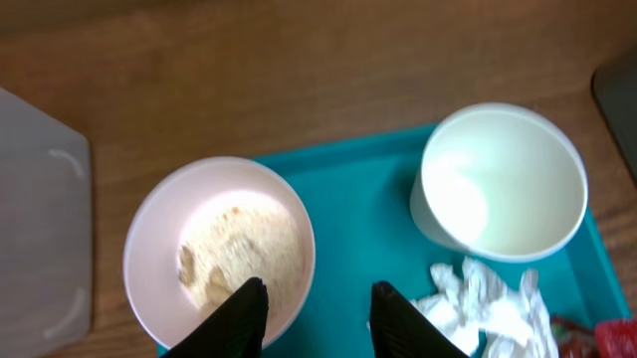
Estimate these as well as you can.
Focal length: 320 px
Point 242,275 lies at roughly 22.2 cm from the camera.
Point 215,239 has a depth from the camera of 23.0 cm.
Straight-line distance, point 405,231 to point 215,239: 13.6 cm.
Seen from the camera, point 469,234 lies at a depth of 22.3 cm.
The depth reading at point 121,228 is 25.6 cm.
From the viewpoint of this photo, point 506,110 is 15.8 cm away.
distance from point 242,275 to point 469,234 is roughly 15.9 cm
